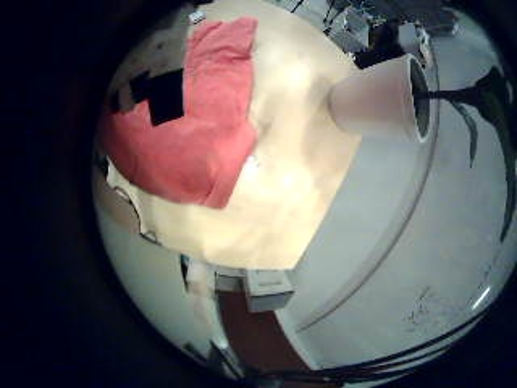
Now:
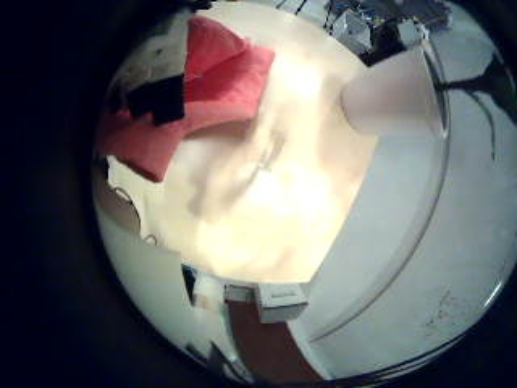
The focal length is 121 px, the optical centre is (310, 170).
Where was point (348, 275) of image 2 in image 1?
[332, 265]
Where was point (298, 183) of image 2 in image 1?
[284, 177]
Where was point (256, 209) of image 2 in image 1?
[244, 200]
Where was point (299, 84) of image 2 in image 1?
[289, 84]
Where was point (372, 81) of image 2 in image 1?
[359, 84]
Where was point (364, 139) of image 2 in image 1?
[348, 138]
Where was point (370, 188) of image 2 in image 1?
[355, 183]
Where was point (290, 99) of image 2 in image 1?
[279, 98]
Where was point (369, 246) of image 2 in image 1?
[352, 238]
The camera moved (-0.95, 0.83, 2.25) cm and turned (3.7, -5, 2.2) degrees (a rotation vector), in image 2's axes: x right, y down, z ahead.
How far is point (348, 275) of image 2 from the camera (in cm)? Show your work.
In image 1: (332, 265)
Lens distortion: too large to triangulate
Depth by eye: about 63.3 cm
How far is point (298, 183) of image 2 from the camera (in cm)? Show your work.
In image 1: (284, 177)
Lens distortion: small
With the camera's turn undone = (284, 177) rotated by (-3.7, 5, -2.2) degrees = (295, 186)
Parallax in x = 295 - 298 = -3 px, too small to triangulate
Depth by eye: about 27.0 cm
